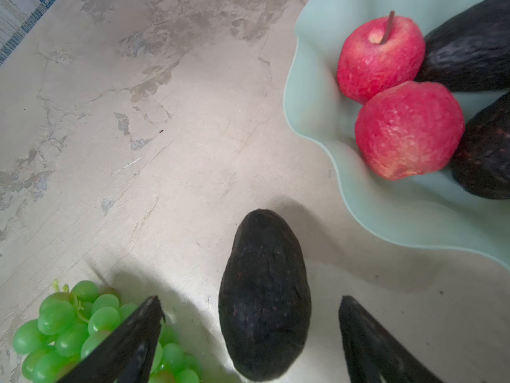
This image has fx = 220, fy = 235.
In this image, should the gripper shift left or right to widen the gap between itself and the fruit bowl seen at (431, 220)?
Left.

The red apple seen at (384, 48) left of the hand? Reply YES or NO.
NO.

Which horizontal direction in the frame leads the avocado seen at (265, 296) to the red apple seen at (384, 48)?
Right.

